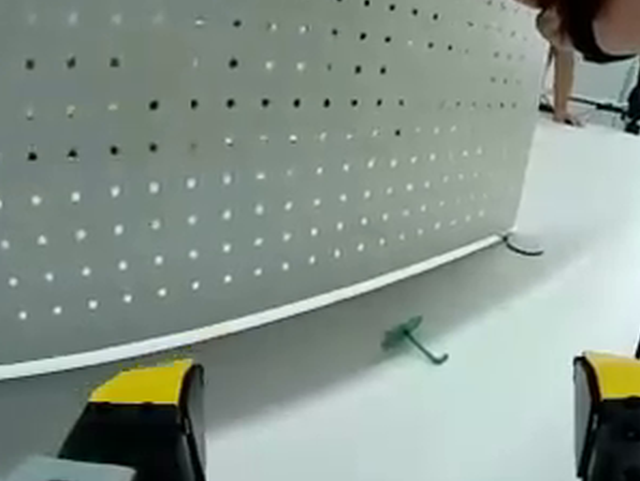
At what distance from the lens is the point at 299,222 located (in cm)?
35.5

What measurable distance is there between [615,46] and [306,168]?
0.228 m

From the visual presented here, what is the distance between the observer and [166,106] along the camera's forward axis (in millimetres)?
257

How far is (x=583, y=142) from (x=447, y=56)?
3.884ft

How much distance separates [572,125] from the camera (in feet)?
5.323

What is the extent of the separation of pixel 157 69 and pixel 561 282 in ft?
1.472

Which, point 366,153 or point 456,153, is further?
point 456,153

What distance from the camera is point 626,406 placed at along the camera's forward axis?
0.073 m

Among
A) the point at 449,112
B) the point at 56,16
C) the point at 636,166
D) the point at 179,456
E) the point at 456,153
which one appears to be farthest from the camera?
the point at 636,166

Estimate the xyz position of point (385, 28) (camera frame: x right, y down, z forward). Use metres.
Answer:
(0.048, -0.162, 0.321)

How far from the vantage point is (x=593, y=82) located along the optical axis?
3826mm

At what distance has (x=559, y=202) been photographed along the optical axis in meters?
0.710

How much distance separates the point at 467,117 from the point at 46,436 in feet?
1.470

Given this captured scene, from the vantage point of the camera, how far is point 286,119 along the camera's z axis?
12.17 inches

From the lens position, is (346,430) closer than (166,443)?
No

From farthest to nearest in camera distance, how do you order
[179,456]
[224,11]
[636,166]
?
[636,166] → [224,11] → [179,456]

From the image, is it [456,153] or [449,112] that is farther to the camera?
[456,153]

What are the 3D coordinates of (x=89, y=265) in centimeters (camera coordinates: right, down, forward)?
(-15.1, 2.2, 27.1)

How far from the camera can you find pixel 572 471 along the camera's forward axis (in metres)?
0.232

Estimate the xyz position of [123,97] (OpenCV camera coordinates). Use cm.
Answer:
(-11.8, -7.7, 24.0)

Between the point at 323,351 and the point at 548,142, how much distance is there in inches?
45.72

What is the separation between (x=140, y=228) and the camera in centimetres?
28.2

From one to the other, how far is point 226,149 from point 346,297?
19.1cm
